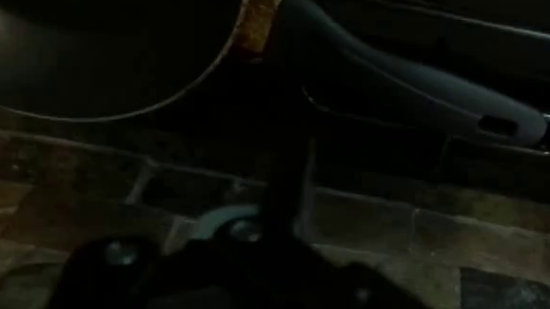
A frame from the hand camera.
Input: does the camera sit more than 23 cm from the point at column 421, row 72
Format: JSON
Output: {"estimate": true}
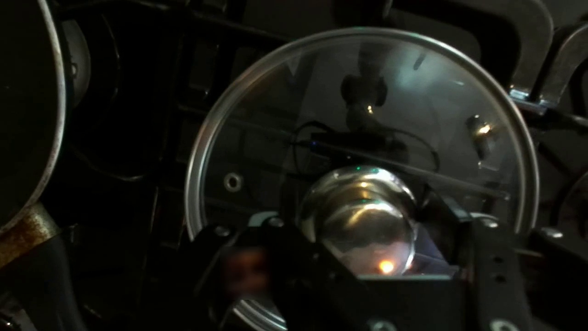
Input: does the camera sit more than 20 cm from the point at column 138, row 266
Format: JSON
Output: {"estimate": true}
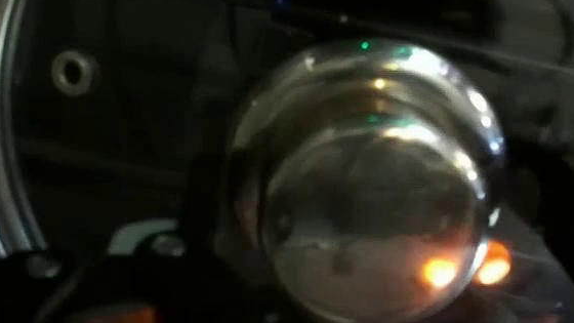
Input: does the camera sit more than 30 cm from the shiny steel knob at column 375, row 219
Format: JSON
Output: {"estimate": false}
